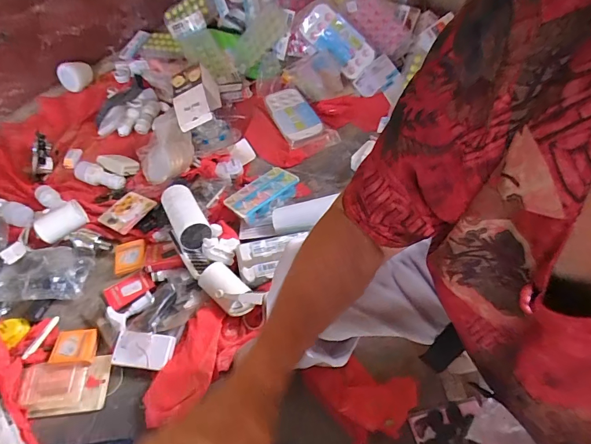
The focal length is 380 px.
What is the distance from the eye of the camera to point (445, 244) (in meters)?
0.294

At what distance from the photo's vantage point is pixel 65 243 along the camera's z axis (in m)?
0.996

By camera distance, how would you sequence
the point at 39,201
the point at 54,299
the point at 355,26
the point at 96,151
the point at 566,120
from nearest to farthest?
the point at 566,120
the point at 54,299
the point at 39,201
the point at 96,151
the point at 355,26

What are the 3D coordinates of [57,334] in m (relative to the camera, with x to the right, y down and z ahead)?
(-0.524, 0.247, 0.839)

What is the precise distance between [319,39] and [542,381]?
1.313 meters

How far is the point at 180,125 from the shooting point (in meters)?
1.129

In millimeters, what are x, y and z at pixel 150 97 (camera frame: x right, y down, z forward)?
(-482, -414, 1270)

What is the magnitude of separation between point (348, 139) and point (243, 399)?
1052 mm

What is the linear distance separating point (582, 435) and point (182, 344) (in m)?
0.720

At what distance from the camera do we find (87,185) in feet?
3.568

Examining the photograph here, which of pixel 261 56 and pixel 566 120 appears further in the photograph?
pixel 261 56

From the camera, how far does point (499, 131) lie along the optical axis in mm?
216

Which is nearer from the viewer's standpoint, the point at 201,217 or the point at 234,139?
the point at 201,217

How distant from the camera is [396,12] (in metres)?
1.334

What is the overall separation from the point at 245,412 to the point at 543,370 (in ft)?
0.616

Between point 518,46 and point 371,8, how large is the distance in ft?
4.300

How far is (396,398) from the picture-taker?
2.376 feet

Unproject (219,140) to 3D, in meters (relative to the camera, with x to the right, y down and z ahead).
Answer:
(-0.227, -0.242, 1.134)

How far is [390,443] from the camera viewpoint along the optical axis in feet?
2.293

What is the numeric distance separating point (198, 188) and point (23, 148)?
0.630 metres

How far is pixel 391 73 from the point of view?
1277mm

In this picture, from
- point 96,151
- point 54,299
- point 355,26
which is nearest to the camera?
point 54,299
